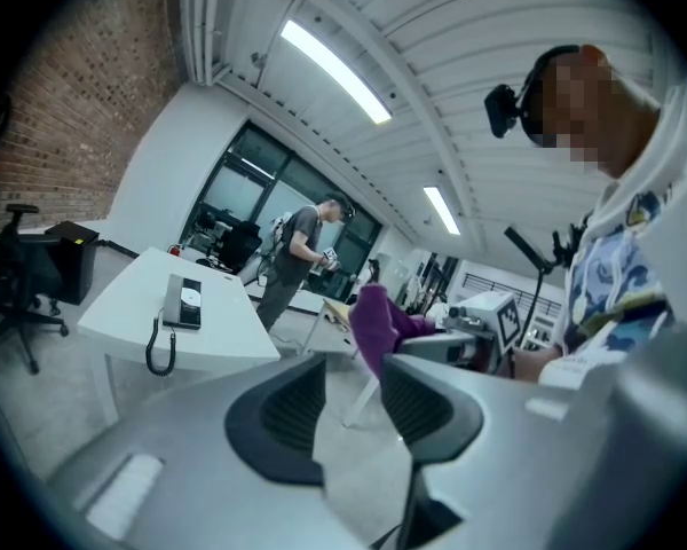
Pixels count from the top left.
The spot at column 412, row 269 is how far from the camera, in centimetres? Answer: About 464.2 cm from the camera.
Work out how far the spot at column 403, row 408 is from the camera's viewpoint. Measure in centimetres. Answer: Estimated at 7.2 cm.
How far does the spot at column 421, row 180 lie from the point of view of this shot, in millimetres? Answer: Its depth is about 2199 mm.
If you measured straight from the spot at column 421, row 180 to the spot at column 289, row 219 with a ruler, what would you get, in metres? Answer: The distance is about 2.041 m.
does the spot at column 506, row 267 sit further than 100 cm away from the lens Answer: yes
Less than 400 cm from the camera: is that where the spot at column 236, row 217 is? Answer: yes
